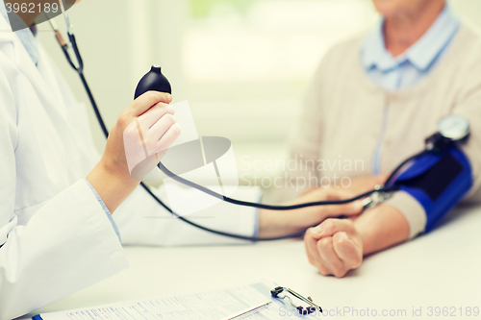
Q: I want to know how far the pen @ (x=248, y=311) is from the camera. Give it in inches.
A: 23.6 inches
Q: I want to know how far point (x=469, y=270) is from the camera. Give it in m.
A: 0.740 metres
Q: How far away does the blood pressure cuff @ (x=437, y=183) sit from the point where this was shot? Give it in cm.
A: 89.5 centimetres
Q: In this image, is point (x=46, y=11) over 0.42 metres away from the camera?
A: yes
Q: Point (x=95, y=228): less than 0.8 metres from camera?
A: yes
